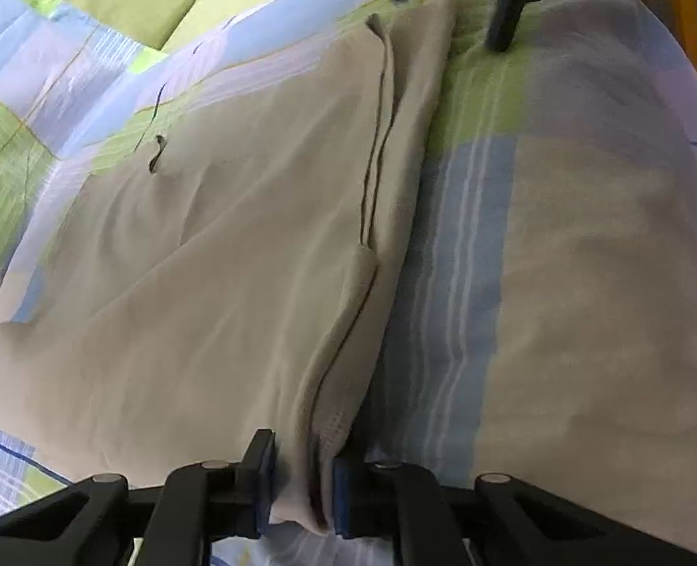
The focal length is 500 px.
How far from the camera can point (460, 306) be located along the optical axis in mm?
155

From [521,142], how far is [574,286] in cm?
6.3

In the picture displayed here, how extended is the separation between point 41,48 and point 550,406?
0.670 meters

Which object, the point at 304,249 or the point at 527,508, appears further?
the point at 304,249

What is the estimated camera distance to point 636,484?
106 millimetres

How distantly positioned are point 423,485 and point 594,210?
111mm

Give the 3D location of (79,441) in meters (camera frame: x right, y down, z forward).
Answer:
(-0.146, 0.084, 0.232)

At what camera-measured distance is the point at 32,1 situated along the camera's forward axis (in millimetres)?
479

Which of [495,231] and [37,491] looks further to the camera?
[37,491]

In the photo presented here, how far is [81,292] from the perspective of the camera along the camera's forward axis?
315 mm

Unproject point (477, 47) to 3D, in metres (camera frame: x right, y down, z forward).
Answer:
(0.063, -0.114, 0.215)

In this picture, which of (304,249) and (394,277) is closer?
(394,277)

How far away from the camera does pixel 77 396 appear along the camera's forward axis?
0.248 m

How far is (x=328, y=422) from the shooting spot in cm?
14.2

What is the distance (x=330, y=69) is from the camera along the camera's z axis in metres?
0.268

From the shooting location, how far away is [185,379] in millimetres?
206

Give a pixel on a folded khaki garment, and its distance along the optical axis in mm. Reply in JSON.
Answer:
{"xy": [206, 265], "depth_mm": 233}

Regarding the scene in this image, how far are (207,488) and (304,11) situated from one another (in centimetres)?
38.6
